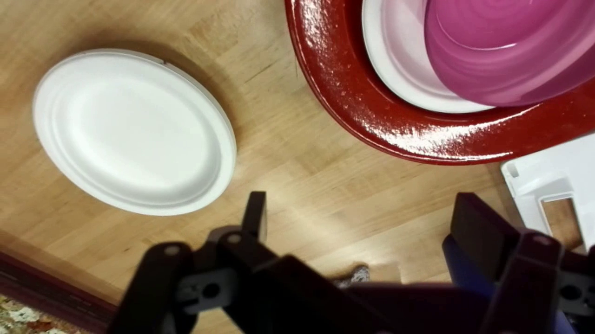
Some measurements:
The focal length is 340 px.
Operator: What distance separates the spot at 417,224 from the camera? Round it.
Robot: 0.34 m.
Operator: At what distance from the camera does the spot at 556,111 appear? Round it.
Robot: 0.24 m.
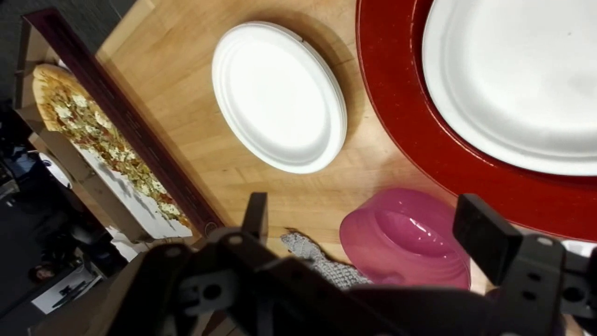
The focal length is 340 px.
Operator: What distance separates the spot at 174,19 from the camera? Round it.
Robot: 0.36 m.
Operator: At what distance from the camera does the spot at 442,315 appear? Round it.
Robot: 0.08 m.
